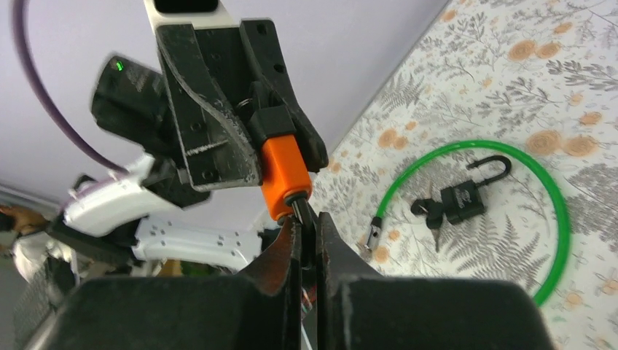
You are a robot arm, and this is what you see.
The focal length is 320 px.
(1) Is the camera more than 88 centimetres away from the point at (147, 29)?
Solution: no
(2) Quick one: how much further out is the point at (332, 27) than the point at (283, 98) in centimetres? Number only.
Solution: 54.2
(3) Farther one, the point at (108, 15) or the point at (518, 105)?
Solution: point at (108, 15)
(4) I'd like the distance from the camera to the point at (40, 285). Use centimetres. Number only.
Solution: 70.3
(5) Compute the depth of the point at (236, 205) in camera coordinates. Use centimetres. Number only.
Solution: 85.4
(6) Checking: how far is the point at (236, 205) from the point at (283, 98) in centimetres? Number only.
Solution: 71.6
